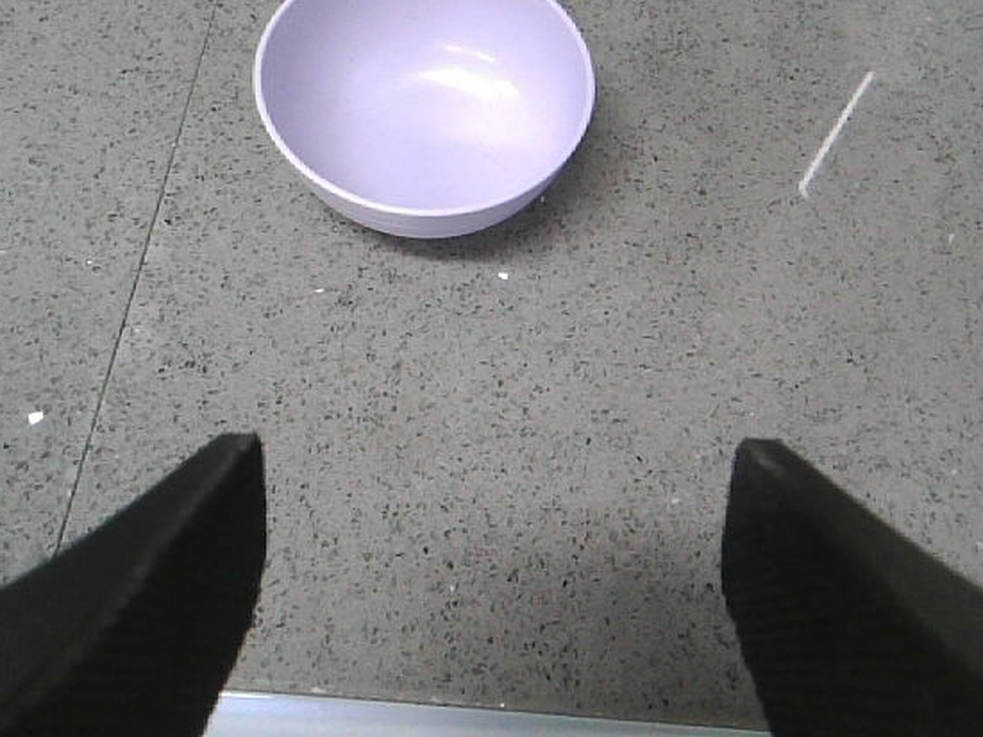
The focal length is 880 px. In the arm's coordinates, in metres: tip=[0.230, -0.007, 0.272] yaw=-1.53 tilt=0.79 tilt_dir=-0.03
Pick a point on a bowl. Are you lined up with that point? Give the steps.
Bowl: pixel (426, 79)
Going straight down, the gripper lands at: (445, 608)
Offset right in the picture ≈ -0.016 m
Offset up in the picture ≈ 0.223 m
Picture right, in the arm's axes = (cos(yaw), sin(yaw)) = (cos(-1.53), sin(-1.53)) = (0.041, -0.999)
Picture up, in the arm's axes = (-sin(yaw), cos(yaw)) = (0.999, 0.041)
Move = offset right · picture right + offset up · picture up = -0.016 · (0.041, -0.999) + 0.223 · (0.999, 0.041) = (0.222, 0.025) m
New position = tip + move = (0.230, -0.007) + (0.222, 0.025) = (0.452, 0.018) m
Length of the move = √(0.222² + 0.025²) = 0.223 m
Lined up (within 0.02 m)? 0.223 ≥ 0.02, so no
